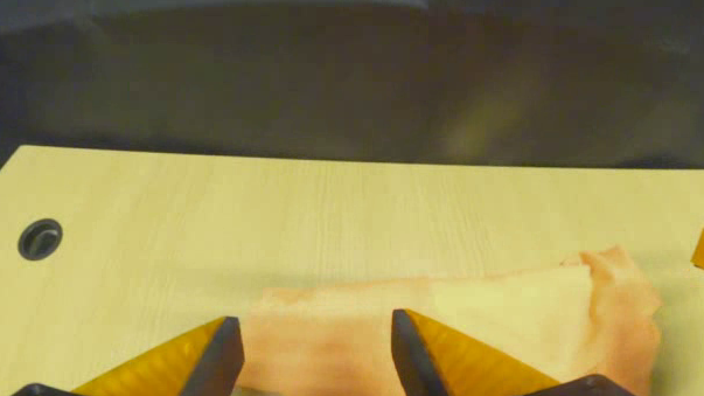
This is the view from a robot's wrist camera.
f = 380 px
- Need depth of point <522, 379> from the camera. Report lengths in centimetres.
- It's roughly 9.5 cm from the lens.
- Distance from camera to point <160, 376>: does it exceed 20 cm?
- nope
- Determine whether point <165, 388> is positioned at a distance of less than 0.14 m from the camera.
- yep
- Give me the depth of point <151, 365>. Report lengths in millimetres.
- Roughly 98 mm from the viewpoint.
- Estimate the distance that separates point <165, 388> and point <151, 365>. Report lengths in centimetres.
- 1.5 cm or so.
